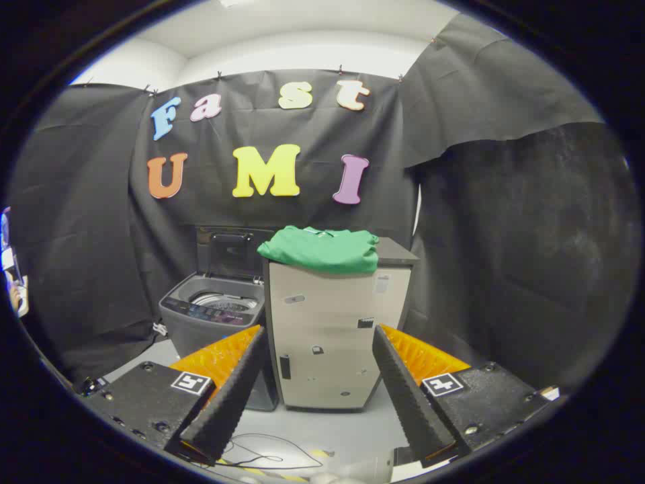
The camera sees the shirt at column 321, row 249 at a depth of 53.6 cm.
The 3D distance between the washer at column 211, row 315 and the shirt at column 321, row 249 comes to 40.4 cm.
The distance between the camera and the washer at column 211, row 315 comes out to 55.0 cm.
